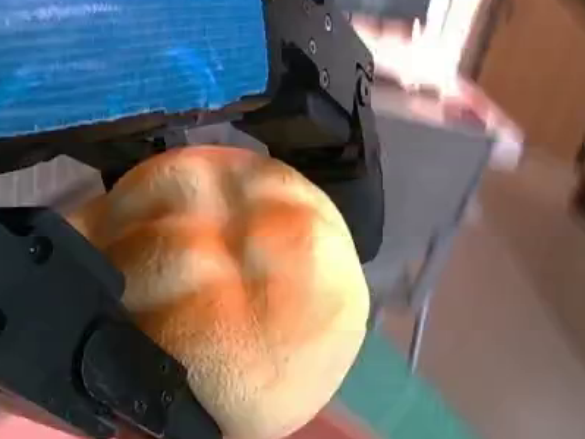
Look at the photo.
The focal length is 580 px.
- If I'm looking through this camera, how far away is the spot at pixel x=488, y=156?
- 0.92 m.
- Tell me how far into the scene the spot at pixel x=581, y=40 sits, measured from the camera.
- 3.20 m.
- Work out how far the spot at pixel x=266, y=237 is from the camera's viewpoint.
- 0.13 m.
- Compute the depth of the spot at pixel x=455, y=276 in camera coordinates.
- 2.21 m.
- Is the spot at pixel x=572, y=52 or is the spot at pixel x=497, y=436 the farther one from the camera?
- The spot at pixel x=572, y=52.
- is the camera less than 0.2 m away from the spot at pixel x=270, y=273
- Yep.
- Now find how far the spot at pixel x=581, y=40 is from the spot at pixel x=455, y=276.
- 1.85 m.
